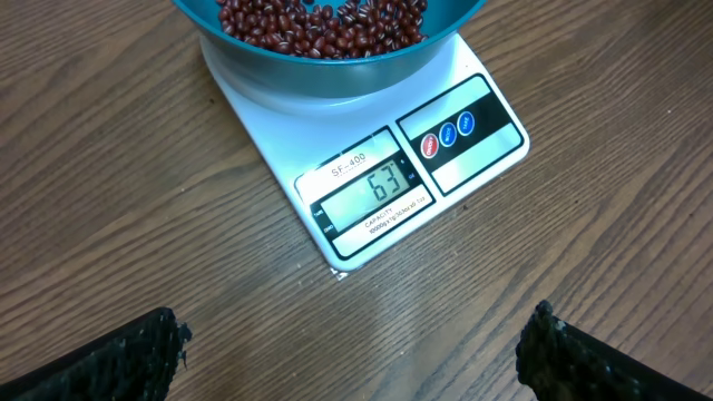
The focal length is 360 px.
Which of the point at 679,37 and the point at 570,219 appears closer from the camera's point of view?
the point at 570,219

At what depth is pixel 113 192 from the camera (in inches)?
8.83

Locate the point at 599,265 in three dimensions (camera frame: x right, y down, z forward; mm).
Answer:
(158, 42, 235)

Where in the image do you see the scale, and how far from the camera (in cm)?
(468, 134), 22.9 cm

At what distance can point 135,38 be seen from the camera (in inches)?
9.80

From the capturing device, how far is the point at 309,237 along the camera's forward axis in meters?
0.23

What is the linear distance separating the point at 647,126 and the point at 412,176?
0.608 ft

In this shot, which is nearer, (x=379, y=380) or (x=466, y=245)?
(x=379, y=380)

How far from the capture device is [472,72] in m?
0.23

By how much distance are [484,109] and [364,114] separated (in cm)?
7.8

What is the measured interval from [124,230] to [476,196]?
8.77 inches

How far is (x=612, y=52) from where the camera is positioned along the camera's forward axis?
272 mm

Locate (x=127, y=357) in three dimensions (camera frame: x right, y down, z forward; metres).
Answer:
(-0.049, 0.033, 0.075)

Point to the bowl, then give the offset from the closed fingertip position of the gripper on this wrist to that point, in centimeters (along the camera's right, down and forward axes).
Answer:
(324, 76), offset (-1.3, -8.6, 5.7)

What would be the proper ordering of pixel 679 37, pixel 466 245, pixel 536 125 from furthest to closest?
1. pixel 679 37
2. pixel 536 125
3. pixel 466 245

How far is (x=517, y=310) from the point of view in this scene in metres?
0.23

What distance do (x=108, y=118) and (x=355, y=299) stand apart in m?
0.20

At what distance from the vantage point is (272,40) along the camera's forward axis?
0.20 m

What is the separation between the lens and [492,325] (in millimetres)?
222
